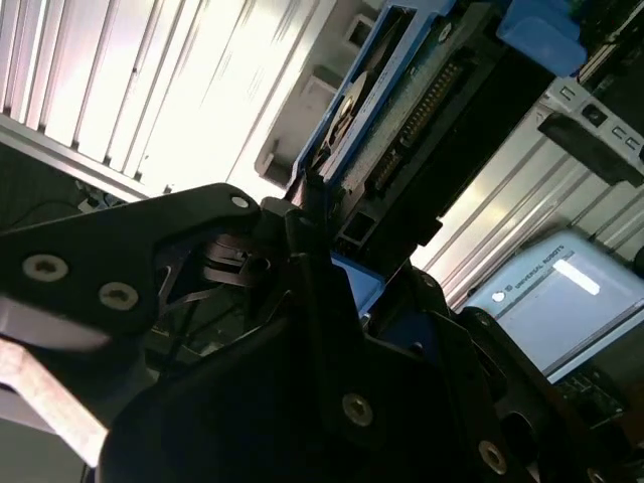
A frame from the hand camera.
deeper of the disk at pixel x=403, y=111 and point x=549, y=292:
point x=549, y=292
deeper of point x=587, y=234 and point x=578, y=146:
point x=587, y=234
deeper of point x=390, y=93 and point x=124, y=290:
point x=390, y=93
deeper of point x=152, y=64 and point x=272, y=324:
point x=152, y=64
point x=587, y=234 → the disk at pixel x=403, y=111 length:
54 cm
